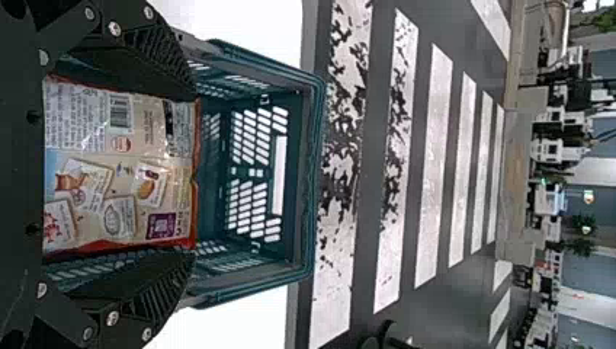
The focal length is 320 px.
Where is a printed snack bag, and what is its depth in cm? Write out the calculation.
Position in the image: (121, 146)
Edges: (121, 93), (121, 246)
Apparent span = 246 - 93 = 153 px
Actual span ≈ 14.3 cm
Distance from the camera = focal length · actual span / apparent span = 320 · 14.3 / 153 = 29.9 cm
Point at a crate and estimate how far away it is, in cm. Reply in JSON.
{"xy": [262, 98], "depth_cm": 37.6}
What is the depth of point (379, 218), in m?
2.303
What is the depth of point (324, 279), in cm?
185.3
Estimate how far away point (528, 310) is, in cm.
971.4
